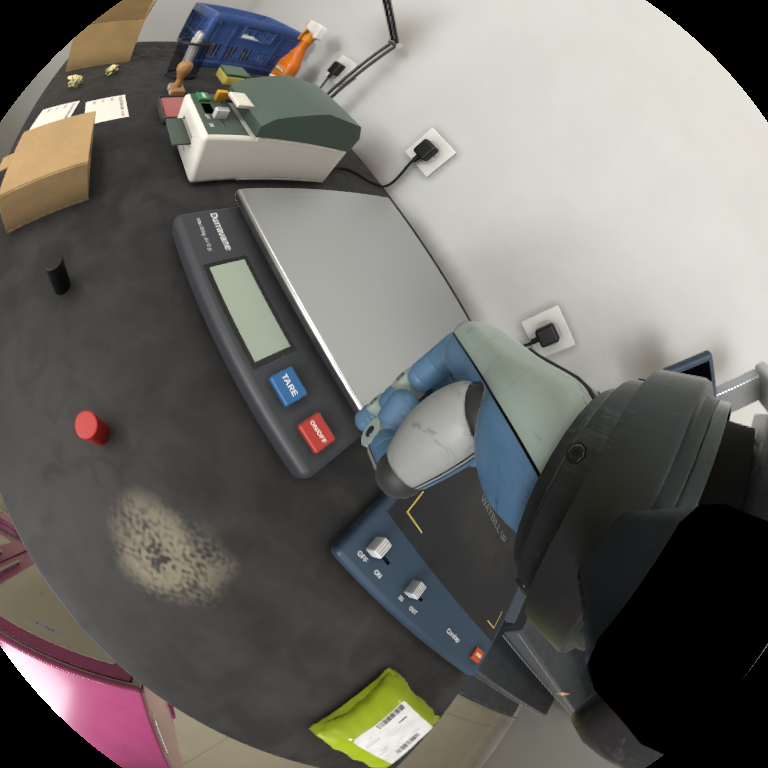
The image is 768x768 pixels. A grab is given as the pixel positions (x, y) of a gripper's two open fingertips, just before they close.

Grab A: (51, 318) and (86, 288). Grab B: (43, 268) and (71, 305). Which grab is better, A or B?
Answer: B

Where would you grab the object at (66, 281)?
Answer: [[43, 294], [78, 269]]

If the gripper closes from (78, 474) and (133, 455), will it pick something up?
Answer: No

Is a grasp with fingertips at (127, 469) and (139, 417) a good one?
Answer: No

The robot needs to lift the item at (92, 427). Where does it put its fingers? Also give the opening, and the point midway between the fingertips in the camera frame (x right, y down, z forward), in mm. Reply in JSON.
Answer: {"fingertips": [[87, 456], [107, 406]], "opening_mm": 40, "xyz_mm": [-201, 33, 120]}

